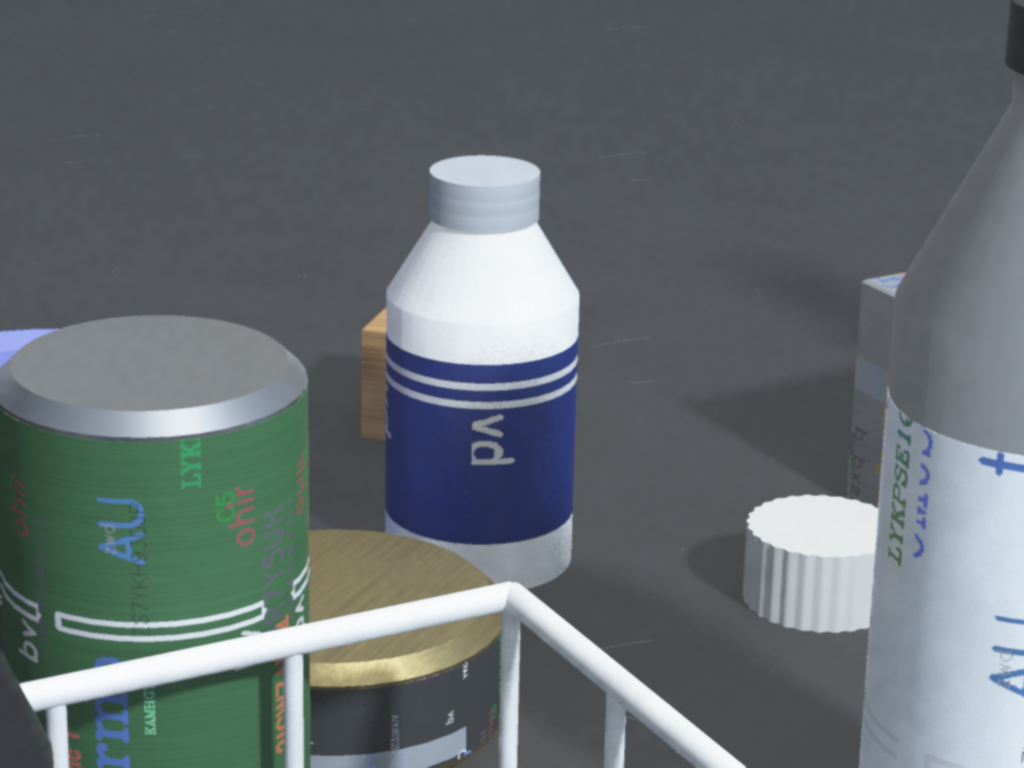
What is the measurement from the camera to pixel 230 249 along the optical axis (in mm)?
1025

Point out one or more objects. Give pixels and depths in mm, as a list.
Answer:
- cap (811, 562): 717 mm

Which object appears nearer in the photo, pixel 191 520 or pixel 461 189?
pixel 191 520

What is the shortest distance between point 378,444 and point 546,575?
113mm

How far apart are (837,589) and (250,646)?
0.224 m

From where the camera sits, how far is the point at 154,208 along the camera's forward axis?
42.25 inches

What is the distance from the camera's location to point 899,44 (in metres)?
1.363

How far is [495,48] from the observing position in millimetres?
1338

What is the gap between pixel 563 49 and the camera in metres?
1.338

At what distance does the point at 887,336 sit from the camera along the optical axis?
776mm

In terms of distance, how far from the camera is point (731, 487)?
81.6 centimetres

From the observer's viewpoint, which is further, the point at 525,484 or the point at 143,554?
the point at 525,484

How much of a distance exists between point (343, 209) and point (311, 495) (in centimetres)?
29.2

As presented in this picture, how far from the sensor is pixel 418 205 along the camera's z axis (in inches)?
42.69

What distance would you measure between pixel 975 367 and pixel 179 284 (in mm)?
515

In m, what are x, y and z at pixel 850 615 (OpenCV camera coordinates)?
(0.092, 0.063, 0.722)

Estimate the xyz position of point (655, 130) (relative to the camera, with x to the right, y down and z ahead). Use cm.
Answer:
(6.5, -11.4, 119.9)

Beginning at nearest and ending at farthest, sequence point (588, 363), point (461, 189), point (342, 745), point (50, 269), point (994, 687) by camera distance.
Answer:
point (994, 687) < point (342, 745) < point (461, 189) < point (588, 363) < point (50, 269)
